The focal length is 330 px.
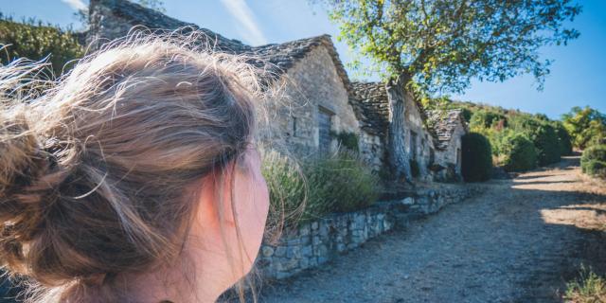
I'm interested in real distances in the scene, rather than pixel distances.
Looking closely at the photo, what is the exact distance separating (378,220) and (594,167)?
12899mm

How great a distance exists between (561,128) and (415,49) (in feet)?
78.4

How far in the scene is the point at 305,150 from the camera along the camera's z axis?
9.33 metres

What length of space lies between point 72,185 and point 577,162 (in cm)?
2897

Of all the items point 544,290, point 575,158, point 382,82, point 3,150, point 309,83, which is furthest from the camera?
point 575,158

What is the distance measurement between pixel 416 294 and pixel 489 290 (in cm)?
99

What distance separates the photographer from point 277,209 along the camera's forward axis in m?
5.02

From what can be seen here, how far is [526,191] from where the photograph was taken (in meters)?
12.4

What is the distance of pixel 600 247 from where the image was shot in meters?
5.71

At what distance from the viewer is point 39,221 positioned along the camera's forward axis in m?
0.77

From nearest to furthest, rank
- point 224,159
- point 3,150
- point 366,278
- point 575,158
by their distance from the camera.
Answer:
point 3,150
point 224,159
point 366,278
point 575,158

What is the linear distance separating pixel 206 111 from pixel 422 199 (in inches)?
372

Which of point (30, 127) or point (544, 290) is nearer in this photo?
point (30, 127)

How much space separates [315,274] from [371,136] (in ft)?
27.9

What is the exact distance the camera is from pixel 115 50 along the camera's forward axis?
3.20ft

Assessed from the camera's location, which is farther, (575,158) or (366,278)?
(575,158)

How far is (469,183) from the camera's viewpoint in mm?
17922

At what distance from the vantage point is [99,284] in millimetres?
810

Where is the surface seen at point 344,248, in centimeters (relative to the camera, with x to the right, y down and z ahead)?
(79, 185, 638)

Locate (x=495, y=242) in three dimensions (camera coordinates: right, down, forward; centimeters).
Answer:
(389, 184, 674)

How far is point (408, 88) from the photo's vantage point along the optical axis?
13.1 meters

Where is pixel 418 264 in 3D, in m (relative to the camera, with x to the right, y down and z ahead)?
(1.98, 1.95, 5.77)
